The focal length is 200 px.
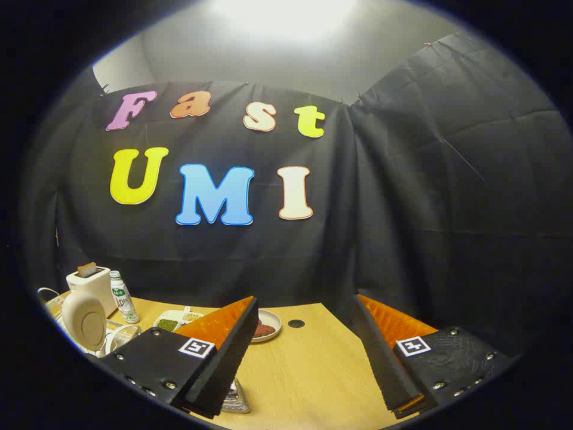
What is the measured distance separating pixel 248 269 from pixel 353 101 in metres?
1.437

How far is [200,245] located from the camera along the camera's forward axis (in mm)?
755

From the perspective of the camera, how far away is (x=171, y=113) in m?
0.749

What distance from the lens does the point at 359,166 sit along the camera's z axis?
3.249 feet

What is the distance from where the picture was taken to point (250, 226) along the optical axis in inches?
32.83

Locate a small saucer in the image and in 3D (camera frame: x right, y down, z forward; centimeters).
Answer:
(270, 321), at (-5.7, 36.7, 50.9)

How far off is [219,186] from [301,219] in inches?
16.02

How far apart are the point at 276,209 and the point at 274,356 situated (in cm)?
67.0

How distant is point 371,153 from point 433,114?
1.430 ft

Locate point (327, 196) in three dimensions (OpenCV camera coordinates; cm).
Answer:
(19.9, -10.4, 94.3)

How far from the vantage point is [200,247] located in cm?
75.3

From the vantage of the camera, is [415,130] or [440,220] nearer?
[440,220]

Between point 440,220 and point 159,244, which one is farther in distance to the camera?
point 159,244

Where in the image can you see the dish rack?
[122,337]

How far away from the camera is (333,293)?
35.18 inches

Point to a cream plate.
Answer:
[85,322]

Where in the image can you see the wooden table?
[308,370]

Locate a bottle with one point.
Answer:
(125,298)

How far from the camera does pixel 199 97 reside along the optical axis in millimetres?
802

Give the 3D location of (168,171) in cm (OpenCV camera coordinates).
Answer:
(-52.7, -22.6, 73.6)

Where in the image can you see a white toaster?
[91, 286]

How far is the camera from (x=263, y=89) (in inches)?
36.76

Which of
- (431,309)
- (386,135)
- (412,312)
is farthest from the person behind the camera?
(386,135)
